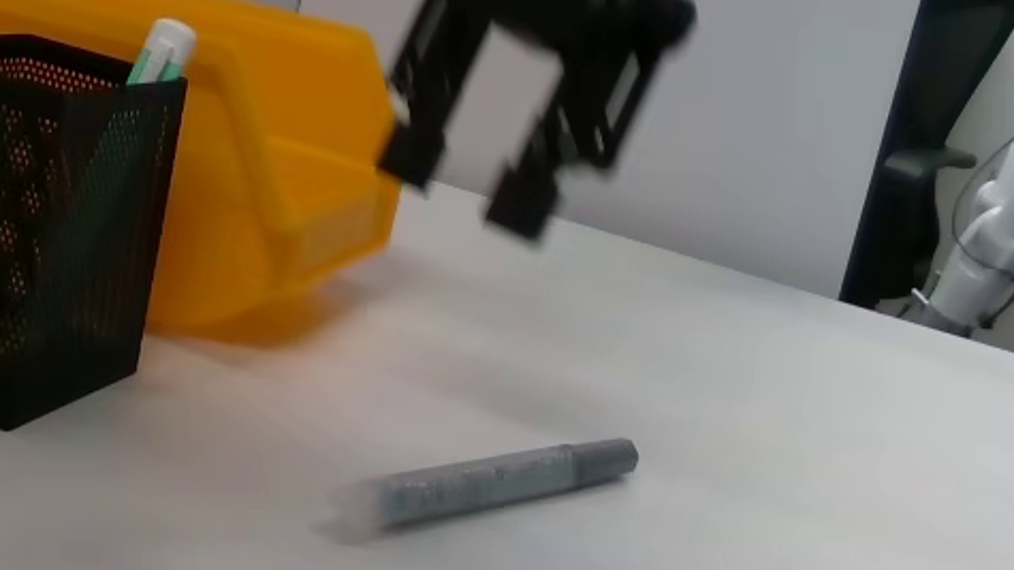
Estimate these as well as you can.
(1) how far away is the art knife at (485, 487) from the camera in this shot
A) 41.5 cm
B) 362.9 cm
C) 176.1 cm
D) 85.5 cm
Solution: A
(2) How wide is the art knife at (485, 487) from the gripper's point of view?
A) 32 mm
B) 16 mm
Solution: B
